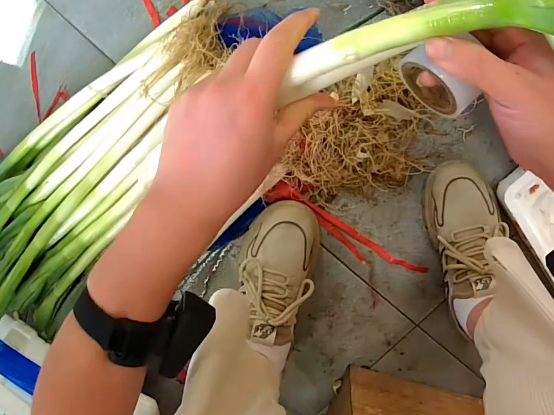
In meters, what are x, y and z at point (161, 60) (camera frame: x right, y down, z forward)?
(-0.157, -0.189, 0.456)

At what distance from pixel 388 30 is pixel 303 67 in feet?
0.184

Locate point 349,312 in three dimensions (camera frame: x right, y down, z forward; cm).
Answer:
(11.3, 16.5, 58.6)

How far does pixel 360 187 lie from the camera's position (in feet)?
1.728

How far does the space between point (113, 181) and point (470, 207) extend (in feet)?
1.618

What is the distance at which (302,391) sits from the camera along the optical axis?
0.632 meters

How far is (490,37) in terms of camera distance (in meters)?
0.217

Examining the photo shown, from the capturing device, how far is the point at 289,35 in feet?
0.752

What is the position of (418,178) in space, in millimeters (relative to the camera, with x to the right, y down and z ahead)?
(200, -45, 531)

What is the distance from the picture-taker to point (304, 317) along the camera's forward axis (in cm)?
60.7

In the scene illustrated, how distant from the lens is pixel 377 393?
54.1 centimetres

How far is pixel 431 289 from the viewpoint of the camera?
0.552 metres

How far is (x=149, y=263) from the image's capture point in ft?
0.789

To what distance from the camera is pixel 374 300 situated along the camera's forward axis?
0.574m
